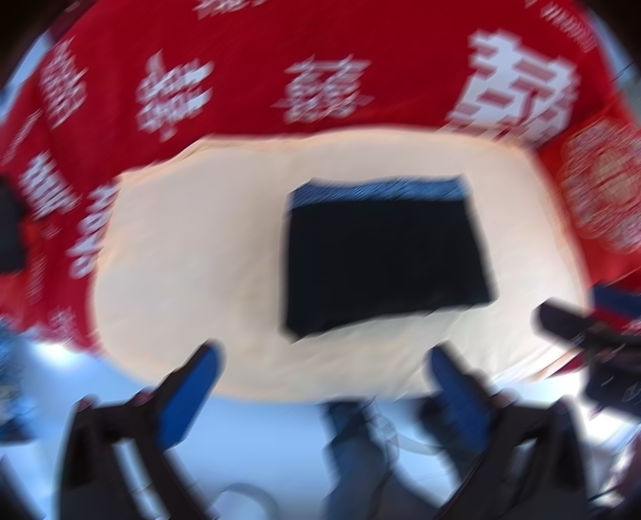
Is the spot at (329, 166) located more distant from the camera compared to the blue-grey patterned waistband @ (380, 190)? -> Yes
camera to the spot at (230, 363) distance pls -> Approx. 35.5 centimeters
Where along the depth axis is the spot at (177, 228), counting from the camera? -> Approx. 41.8 centimeters
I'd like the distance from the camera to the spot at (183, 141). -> Approx. 44.5 centimeters
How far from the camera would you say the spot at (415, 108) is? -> Approx. 38.1 centimeters
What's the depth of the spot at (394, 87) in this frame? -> Approx. 34.4 centimeters
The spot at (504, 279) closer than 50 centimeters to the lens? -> Yes
